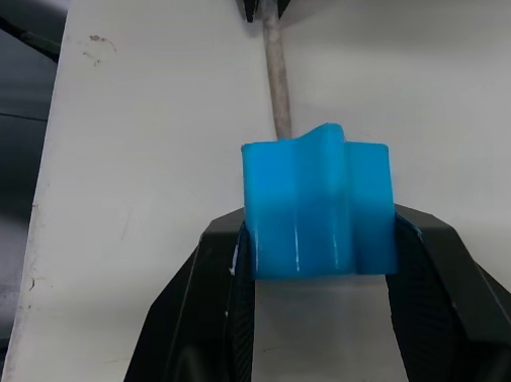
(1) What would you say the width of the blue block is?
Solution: I'd say 3.2 cm.
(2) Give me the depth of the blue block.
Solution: It's 7.9 cm away.
